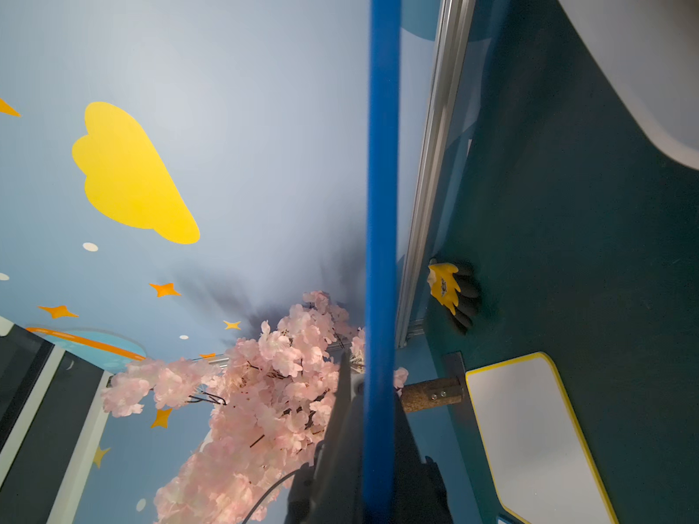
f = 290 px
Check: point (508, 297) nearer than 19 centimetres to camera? no
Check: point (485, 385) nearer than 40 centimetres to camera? no
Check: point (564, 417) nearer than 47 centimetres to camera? yes
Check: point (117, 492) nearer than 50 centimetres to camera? no
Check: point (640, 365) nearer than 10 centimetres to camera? no
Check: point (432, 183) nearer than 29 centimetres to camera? no
